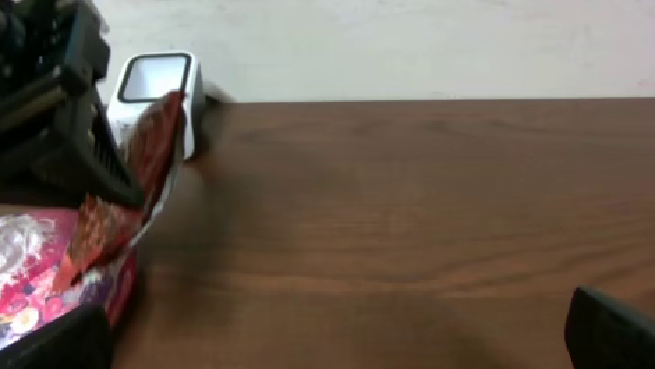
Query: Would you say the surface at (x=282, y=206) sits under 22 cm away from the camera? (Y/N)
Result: N
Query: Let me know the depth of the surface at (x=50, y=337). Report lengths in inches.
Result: 3.1 in
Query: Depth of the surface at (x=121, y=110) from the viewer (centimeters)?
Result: 45.3 cm
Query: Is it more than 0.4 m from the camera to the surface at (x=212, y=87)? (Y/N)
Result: Y
